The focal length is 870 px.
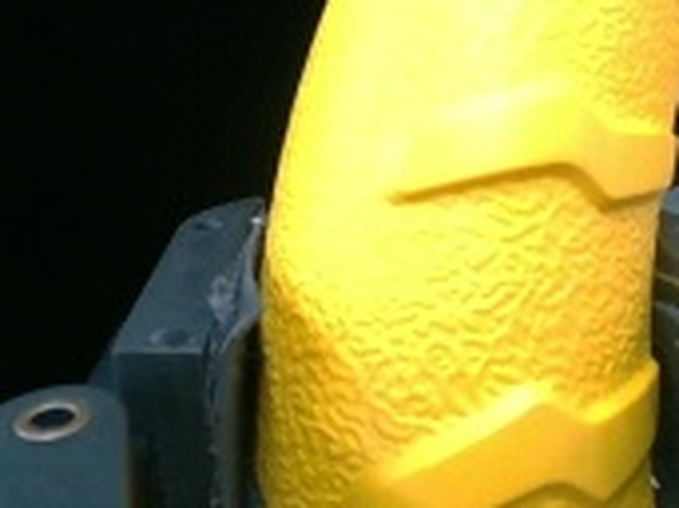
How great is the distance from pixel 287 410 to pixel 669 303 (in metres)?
0.039

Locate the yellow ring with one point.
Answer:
(502, 343)

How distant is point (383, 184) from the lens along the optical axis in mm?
77

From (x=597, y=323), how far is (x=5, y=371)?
138.7cm

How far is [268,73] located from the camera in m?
1.102

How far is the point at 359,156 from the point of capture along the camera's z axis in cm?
7.9

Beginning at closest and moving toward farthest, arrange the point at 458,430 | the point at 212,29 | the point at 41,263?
the point at 458,430, the point at 212,29, the point at 41,263

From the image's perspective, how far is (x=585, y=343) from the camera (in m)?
0.076

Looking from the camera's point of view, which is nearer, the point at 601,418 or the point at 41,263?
the point at 601,418

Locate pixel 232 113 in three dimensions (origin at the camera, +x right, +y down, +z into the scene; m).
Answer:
(-0.139, -0.185, 1.127)

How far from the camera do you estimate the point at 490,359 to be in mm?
75

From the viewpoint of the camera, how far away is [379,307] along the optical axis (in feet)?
0.252

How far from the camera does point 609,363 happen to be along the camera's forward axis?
0.077 metres

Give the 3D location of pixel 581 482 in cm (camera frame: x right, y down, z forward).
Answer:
(2.1, 2.0, 7.6)

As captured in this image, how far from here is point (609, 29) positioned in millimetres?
77

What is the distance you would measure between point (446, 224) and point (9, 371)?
138.3 cm

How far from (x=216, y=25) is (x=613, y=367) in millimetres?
1041

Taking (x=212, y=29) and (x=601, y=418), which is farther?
(x=212, y=29)
